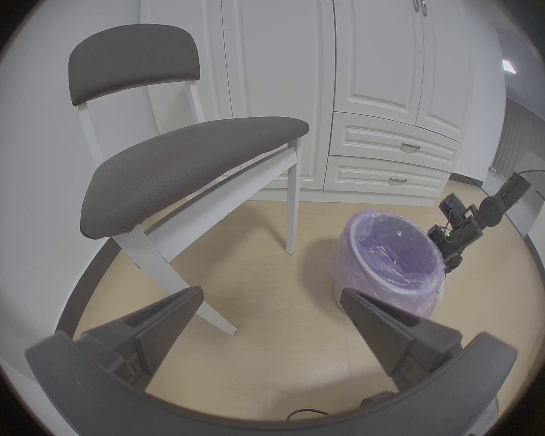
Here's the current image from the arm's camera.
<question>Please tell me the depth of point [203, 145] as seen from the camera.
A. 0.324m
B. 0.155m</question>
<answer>B</answer>
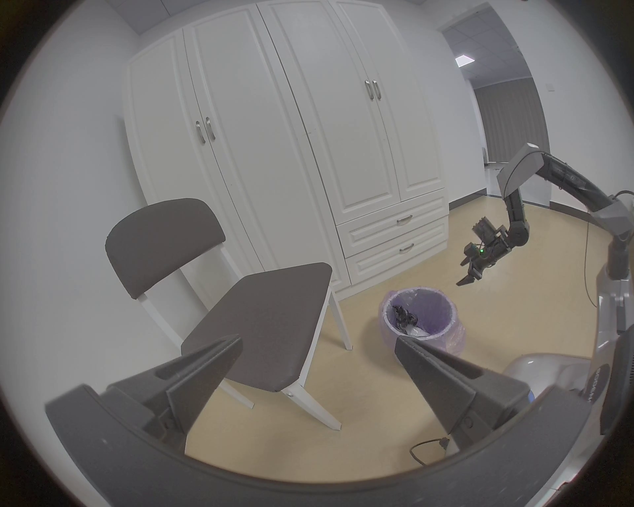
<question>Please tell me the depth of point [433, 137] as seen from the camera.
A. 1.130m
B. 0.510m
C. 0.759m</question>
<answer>C</answer>
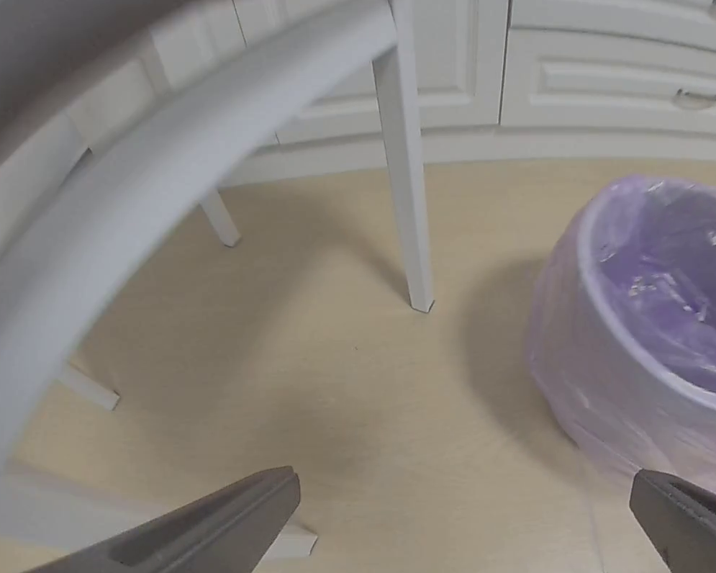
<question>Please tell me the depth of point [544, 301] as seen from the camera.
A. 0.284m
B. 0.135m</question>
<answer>A</answer>
